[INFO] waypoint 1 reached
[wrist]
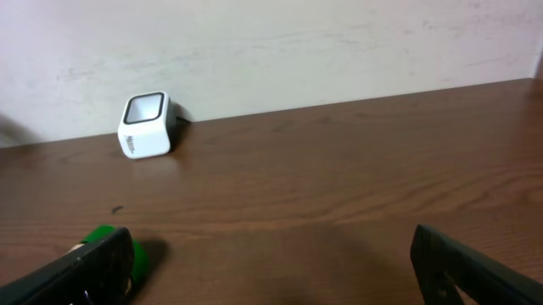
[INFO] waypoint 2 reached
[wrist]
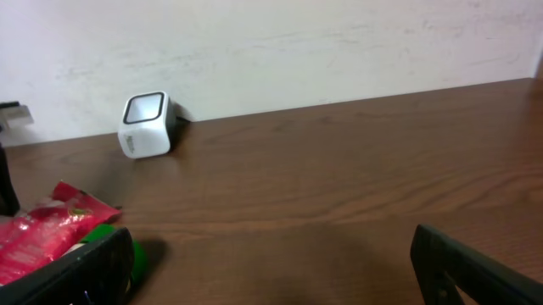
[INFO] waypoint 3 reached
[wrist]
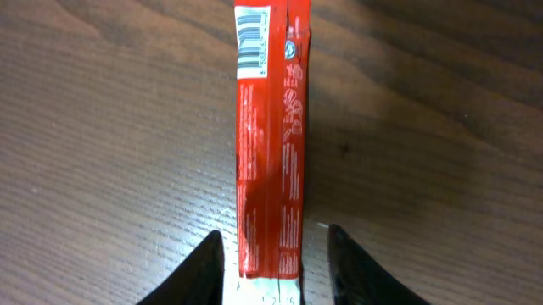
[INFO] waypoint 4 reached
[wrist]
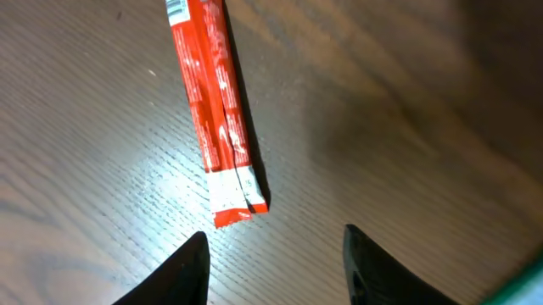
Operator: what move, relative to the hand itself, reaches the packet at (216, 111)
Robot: left 1.2 inches, up 1.1 inches and forward 3.0 inches
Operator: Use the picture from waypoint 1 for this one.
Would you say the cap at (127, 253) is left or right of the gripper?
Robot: left
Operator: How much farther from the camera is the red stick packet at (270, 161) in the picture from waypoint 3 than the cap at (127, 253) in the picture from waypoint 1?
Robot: 1.0 inches
